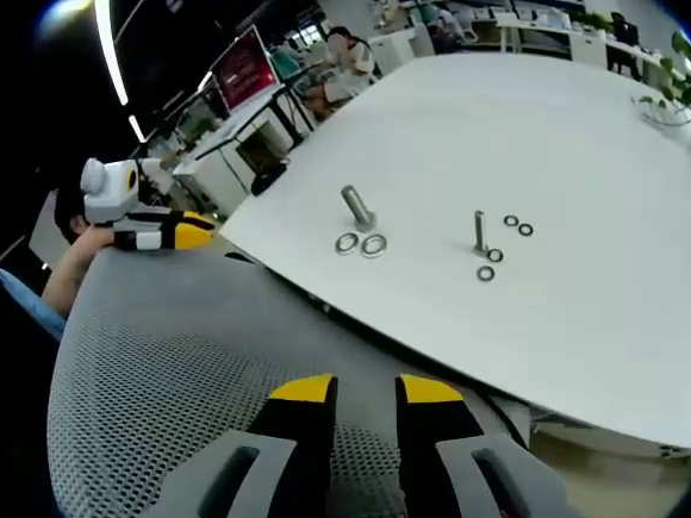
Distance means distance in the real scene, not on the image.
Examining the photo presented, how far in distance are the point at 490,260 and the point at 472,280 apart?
0.033m

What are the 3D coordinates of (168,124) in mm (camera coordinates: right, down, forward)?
(-3489, -2659, 3508)

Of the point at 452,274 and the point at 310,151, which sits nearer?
the point at 452,274

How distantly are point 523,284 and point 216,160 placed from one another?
7.975ft

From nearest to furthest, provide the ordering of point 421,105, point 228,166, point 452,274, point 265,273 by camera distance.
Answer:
point 452,274 < point 265,273 < point 421,105 < point 228,166

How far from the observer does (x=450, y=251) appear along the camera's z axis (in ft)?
0.895

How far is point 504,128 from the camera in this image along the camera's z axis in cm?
35.6

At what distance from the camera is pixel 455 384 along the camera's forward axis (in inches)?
7.84

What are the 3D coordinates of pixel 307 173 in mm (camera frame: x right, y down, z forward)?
(-86, -196, 549)

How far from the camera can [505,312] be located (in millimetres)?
205

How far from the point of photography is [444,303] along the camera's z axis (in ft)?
0.796

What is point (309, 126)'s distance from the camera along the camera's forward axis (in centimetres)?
216.3

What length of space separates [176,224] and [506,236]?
0.396 metres

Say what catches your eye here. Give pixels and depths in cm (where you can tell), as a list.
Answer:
- thick stud [356,206]: 32.8 cm
- thin stud [479,232]: 22.7 cm
- tabletop [576,136]

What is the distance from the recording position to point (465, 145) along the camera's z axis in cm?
37.0

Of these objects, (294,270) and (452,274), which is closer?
(452,274)

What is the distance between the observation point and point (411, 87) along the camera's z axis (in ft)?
2.129

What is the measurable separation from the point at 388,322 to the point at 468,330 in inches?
3.35
